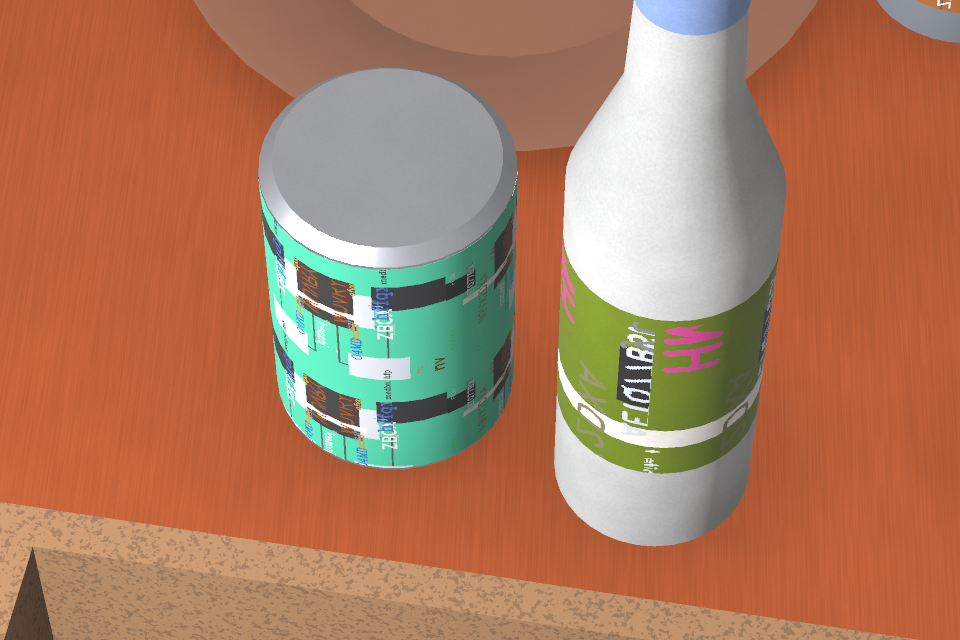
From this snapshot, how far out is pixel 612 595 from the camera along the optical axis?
0.75 meters

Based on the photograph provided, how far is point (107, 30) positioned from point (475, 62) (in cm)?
12.8

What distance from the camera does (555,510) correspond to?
907mm

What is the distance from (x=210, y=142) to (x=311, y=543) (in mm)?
162

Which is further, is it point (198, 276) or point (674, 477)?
point (198, 276)

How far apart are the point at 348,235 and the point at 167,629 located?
0.12m

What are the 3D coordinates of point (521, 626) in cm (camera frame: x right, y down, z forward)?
(1.0, 7.7, 74.8)

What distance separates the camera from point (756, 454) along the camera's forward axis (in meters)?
0.92

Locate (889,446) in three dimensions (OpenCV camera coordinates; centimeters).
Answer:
(12.7, 3.9, 92.1)

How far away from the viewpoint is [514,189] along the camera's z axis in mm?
847

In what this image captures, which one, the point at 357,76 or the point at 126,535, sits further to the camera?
the point at 357,76

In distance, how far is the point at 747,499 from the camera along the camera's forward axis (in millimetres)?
910

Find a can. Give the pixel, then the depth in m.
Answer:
[391,264], 0.829 m

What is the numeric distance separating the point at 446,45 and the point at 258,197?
0.09m

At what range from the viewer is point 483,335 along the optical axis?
0.88 meters

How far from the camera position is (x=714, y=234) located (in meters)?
0.78

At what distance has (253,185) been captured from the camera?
0.98 metres

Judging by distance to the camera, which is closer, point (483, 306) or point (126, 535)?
point (126, 535)
